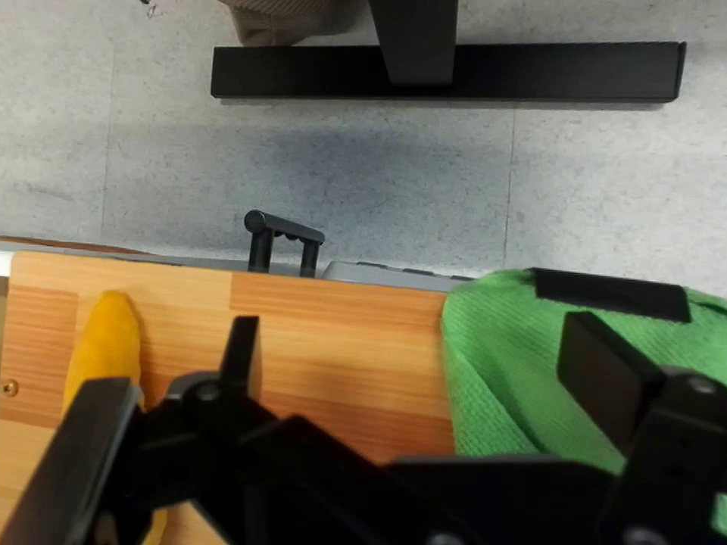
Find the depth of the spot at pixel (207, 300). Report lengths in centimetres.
About 22.4 cm.
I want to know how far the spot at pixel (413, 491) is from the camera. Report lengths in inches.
About 3.1 in.
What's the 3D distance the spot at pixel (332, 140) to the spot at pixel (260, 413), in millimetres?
About 736 mm.
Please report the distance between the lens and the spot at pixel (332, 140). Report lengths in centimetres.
About 80.8 cm.
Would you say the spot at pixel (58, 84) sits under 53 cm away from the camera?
No.
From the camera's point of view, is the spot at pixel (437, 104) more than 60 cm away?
Yes.
